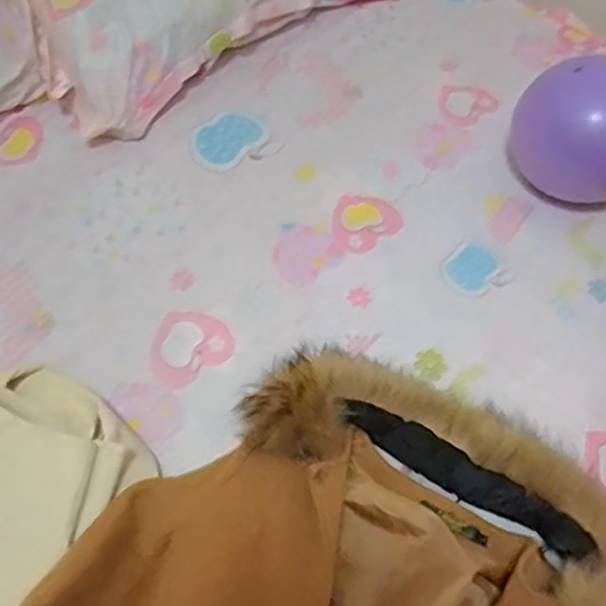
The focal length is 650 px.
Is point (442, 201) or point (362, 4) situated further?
point (362, 4)

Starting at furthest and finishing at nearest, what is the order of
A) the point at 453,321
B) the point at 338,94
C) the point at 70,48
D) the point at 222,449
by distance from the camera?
1. the point at 338,94
2. the point at 70,48
3. the point at 453,321
4. the point at 222,449

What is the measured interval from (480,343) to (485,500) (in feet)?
0.664

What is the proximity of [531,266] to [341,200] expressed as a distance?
0.914 ft

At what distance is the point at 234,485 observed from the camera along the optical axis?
25.70 inches

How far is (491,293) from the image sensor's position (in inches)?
34.36

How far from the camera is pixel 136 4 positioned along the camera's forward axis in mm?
952

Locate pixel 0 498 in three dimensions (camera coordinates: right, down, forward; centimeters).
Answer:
(-28.4, 18.2, 62.1)

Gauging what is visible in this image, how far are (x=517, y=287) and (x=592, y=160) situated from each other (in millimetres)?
211

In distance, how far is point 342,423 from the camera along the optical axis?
26.75 inches

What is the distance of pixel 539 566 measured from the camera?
64.2 centimetres

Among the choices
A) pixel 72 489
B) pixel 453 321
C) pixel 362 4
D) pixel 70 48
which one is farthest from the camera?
pixel 362 4

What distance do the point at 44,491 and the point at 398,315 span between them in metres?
0.457

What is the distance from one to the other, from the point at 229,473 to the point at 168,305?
254 millimetres

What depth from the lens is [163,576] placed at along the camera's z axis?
60.6cm

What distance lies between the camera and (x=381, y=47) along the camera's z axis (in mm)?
1161

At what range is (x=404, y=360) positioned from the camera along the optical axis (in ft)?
2.641

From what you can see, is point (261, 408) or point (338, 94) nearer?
point (261, 408)

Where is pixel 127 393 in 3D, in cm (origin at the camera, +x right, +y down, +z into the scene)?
(-20.5, 10.4, 76.5)

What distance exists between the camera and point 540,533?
0.674 metres

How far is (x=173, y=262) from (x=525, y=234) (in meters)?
0.494

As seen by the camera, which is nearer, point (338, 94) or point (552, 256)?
point (552, 256)

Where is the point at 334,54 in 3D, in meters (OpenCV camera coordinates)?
(0.058, -0.451, 1.142)
